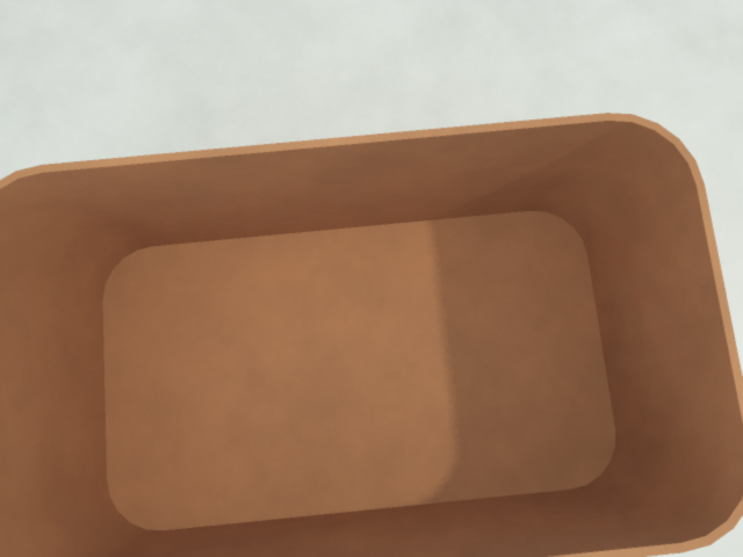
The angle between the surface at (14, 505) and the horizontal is 90°.
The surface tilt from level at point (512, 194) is 90°.
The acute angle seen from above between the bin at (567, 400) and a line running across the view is 6°.
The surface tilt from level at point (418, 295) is 0°.
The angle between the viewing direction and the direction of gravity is 10°.
